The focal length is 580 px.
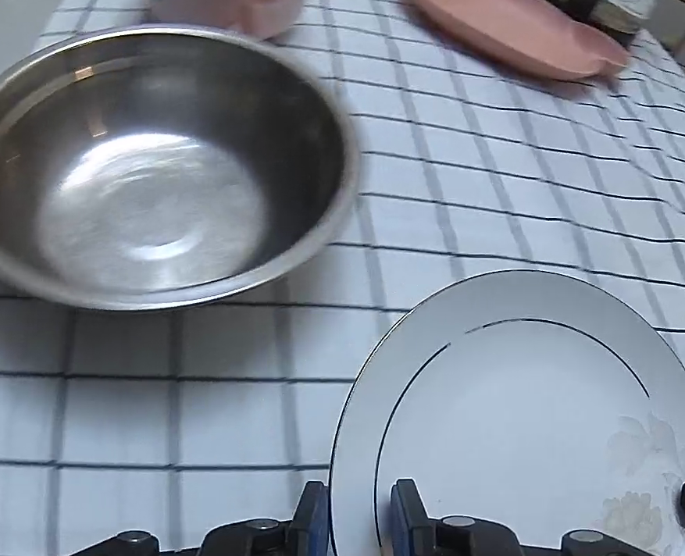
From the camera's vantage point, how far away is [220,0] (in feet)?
1.070

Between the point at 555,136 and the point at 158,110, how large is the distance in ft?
0.919

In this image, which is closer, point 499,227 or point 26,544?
point 26,544

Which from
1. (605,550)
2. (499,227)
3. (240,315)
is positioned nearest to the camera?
(605,550)

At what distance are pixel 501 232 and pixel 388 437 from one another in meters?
0.199

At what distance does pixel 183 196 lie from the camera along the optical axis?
0.286 meters

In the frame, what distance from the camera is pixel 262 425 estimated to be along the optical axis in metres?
0.222

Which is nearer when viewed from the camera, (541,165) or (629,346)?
(629,346)

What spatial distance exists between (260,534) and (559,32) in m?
0.552

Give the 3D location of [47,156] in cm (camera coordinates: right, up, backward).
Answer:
(-14.7, 6.4, -26.3)

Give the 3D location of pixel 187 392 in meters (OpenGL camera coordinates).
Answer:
(-0.062, -0.044, -0.223)

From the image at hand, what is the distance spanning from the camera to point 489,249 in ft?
1.036

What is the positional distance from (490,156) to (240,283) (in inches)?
9.06

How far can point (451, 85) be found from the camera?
414mm

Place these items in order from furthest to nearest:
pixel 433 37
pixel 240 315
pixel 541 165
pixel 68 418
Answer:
1. pixel 433 37
2. pixel 541 165
3. pixel 240 315
4. pixel 68 418

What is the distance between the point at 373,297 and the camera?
275 mm

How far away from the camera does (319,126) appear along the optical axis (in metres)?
0.277

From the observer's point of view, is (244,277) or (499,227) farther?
(499,227)

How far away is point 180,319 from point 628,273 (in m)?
0.266

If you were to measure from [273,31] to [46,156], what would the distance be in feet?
0.597

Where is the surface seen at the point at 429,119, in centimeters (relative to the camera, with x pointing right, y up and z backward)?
(5.7, 10.7, -38.0)

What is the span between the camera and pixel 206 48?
11.49 inches

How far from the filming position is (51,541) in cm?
17.5
